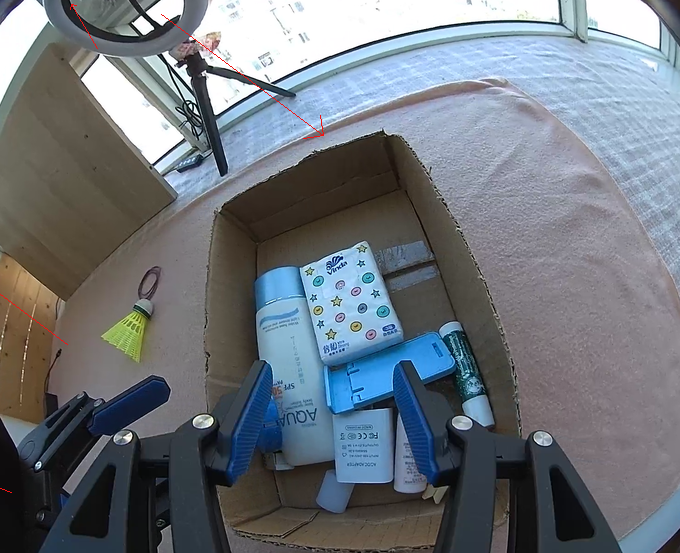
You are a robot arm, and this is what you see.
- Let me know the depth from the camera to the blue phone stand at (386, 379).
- approx. 15 centimeters
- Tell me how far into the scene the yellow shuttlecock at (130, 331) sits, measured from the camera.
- approx. 26 centimeters
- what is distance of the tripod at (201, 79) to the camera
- approx. 29 centimeters
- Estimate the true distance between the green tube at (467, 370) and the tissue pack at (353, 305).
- approx. 8 centimeters
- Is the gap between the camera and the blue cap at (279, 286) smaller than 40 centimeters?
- yep
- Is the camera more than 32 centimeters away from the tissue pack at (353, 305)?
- nope
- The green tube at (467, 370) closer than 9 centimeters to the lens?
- nope
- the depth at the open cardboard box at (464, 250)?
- approx. 14 centimeters
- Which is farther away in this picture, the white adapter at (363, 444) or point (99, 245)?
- point (99, 245)
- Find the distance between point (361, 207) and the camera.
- approx. 24 centimeters
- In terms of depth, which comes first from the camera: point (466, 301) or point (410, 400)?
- point (410, 400)
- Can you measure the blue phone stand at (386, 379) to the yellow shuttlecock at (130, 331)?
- approx. 29 centimeters
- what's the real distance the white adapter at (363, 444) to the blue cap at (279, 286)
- approx. 12 centimeters
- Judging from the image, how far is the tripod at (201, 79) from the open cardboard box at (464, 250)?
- approx. 38 centimeters
